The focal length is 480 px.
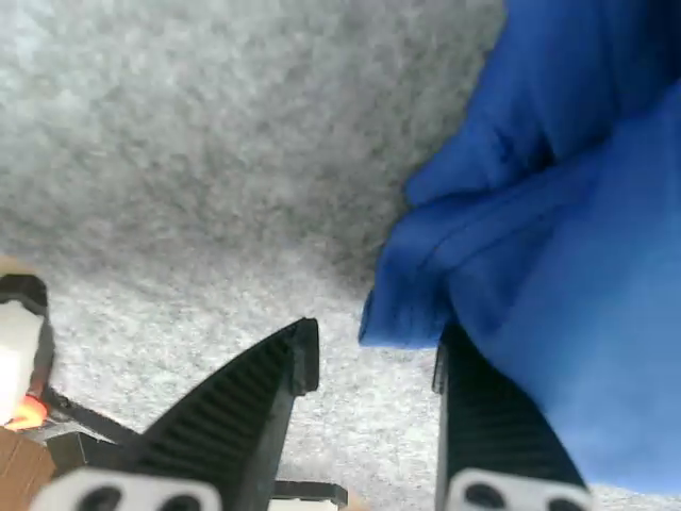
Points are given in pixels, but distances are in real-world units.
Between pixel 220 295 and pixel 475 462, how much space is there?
0.08 m

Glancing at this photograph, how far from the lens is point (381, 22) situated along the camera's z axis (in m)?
0.08

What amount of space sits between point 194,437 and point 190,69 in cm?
6.7

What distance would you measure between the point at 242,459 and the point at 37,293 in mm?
95

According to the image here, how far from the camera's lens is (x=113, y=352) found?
15.8cm

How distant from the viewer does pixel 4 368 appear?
138 mm

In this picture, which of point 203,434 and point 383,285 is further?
point 383,285

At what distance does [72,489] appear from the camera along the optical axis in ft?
0.23

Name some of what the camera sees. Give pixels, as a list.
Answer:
- blue shirt [553,266]

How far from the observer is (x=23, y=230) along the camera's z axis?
11.8 cm

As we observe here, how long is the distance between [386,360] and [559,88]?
0.10 m

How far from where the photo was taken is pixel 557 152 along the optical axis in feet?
0.30

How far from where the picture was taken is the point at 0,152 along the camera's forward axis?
10.1cm

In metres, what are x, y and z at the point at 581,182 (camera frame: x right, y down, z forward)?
(0.042, -0.014, 0.089)

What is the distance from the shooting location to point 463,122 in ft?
0.32

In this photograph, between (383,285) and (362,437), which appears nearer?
(383,285)

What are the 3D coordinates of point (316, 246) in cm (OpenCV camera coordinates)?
(-0.9, -0.3, 12.2)

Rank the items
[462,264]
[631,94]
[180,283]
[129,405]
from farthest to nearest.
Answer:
1. [129,405]
2. [180,283]
3. [462,264]
4. [631,94]
